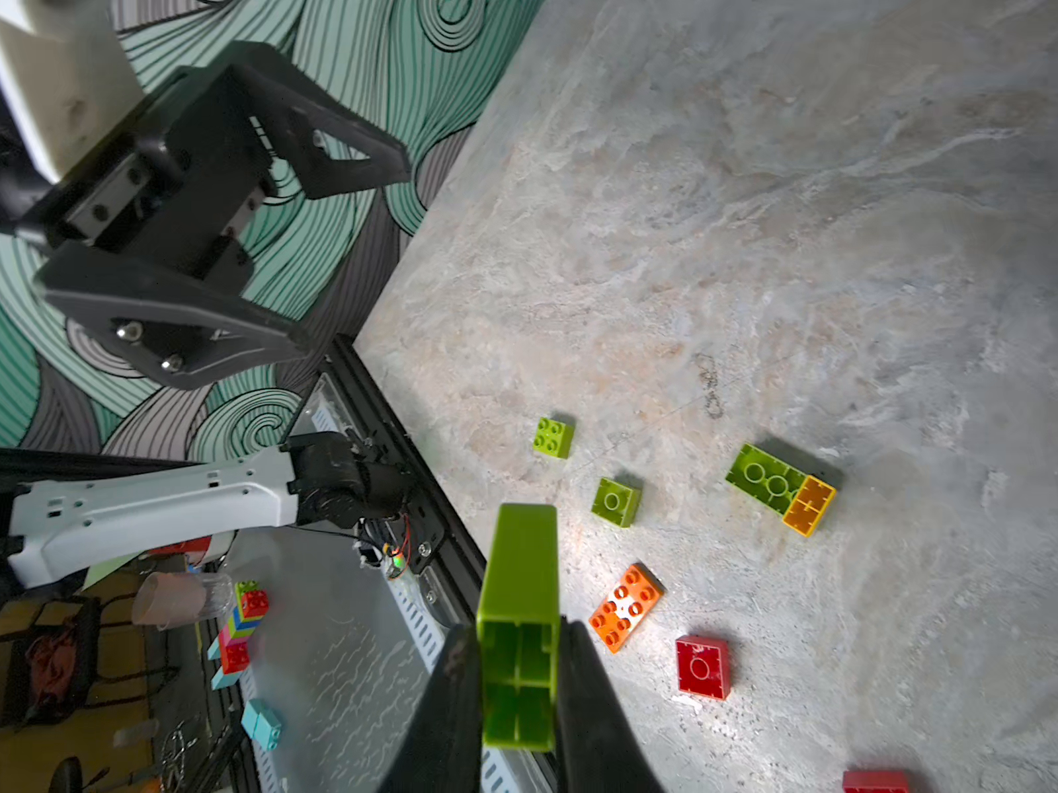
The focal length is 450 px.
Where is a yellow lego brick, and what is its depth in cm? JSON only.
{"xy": [813, 499], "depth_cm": 30.1}
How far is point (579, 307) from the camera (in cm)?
45.7
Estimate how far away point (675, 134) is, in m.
0.423
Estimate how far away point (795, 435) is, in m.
0.325
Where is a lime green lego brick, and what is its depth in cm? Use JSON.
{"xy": [518, 615], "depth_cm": 8.6}
